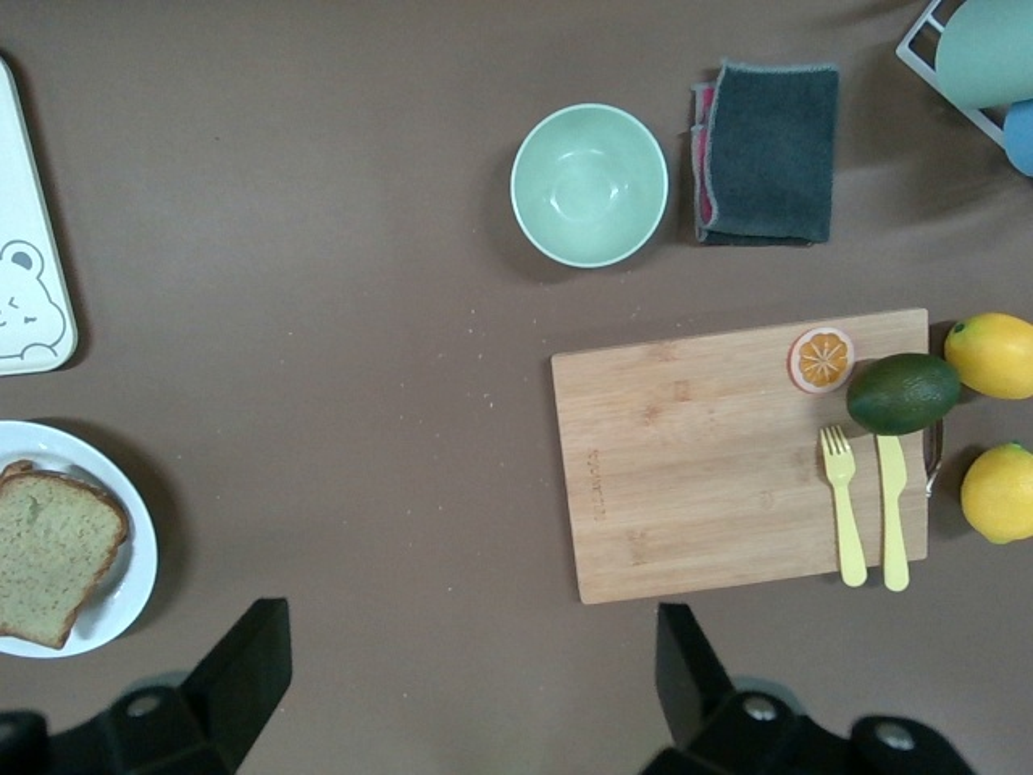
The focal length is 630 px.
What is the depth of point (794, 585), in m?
0.599
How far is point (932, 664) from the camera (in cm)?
61.8
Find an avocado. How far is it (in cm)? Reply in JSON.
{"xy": [901, 391], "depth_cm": 49.7}
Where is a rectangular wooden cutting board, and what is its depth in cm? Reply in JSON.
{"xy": [698, 488], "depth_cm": 56.7}
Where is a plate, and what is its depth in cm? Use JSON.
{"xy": [117, 601], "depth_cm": 56.7}
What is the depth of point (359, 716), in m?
0.624
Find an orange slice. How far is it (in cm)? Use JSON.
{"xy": [823, 354], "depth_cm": 54.0}
